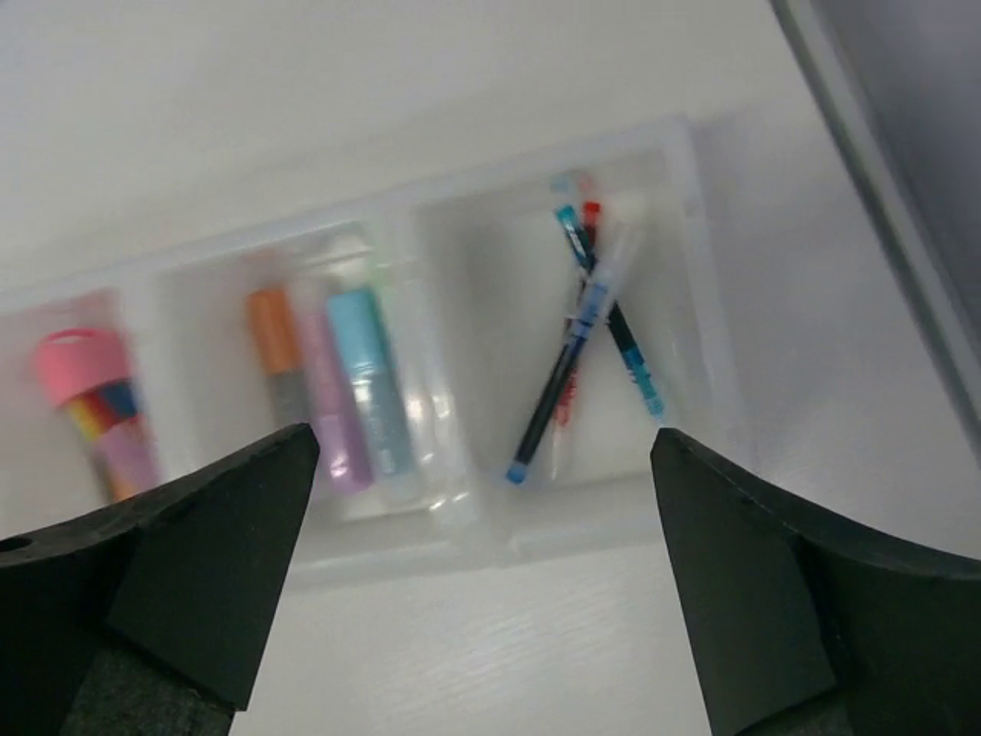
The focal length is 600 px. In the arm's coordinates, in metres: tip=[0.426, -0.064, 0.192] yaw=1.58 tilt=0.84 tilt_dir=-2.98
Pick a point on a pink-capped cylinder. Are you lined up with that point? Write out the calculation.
Pink-capped cylinder: pixel (92, 391)
Where the gripper would land if lowered straight down: (550, 386)
Error right in the image ≈ -0.241 m
Error up in the image ≈ -0.004 m
Image right, in the arm's axes = (cos(yaw), sin(yaw)) = (cos(1.58), sin(1.58)) = (-0.009, 1.000)
Image up, in the arm's axes = (-sin(yaw), cos(yaw)) = (-1.000, -0.009)
Move = error right × image right + error up × image up = -0.241 × (-0.009, 1.000) + (-0.004) × (-1.000, -0.009) = (0.006, -0.241) m
New position = tip + move = (0.426, -0.064) + (0.006, -0.241) = (0.432, -0.305) m
Distance to move = √(0.006² + (-0.241)²) = 0.241 m
Lined up (within 0.02 m)? 0.241 ≥ 0.02, so no
